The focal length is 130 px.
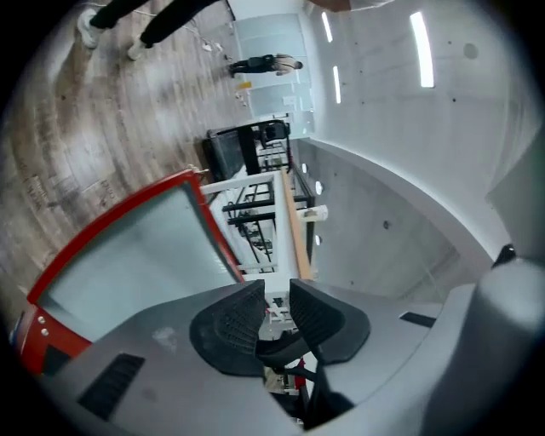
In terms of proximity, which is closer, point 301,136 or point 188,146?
point 188,146

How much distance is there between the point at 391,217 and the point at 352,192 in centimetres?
193.0

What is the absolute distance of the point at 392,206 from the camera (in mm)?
2572

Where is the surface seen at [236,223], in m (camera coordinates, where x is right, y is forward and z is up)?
(-0.405, 1.322, -0.071)

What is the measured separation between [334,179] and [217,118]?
17.727ft

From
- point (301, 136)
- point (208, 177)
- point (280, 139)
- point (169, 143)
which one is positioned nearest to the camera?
point (169, 143)

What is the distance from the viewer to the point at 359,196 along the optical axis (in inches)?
153.55

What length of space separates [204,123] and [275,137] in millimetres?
2397

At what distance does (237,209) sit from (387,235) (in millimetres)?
3799

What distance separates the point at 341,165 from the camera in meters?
4.773

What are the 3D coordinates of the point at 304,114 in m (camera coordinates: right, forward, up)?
(1.155, 4.188, 3.999)

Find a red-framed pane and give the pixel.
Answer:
(129, 256)

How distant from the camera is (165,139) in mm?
643

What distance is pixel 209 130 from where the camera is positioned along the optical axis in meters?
0.922

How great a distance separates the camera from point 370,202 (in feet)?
11.278

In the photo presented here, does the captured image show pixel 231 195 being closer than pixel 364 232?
Yes

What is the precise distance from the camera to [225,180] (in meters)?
1.275

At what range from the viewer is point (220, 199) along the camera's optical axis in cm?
126.0
